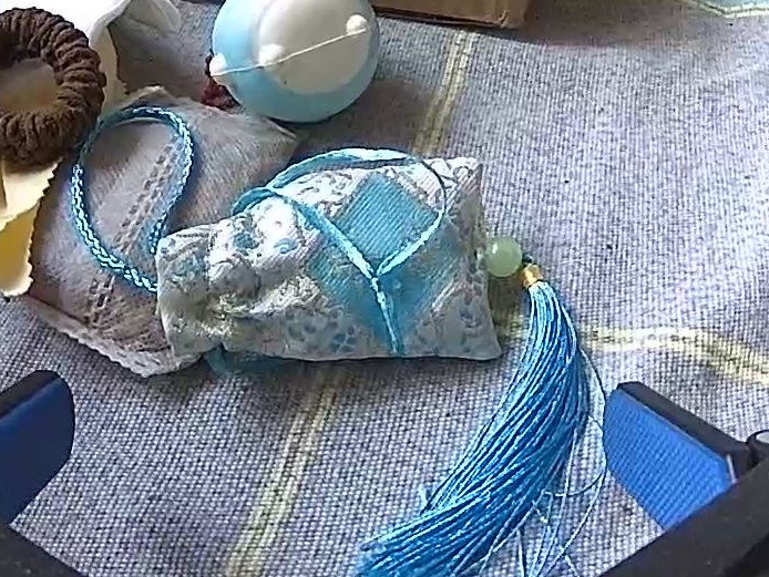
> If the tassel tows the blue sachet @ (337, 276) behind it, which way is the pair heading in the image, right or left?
right
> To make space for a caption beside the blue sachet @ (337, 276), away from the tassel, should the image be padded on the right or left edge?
left
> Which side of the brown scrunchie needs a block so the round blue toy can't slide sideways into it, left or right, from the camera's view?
right
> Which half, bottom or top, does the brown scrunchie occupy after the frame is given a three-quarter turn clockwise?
bottom
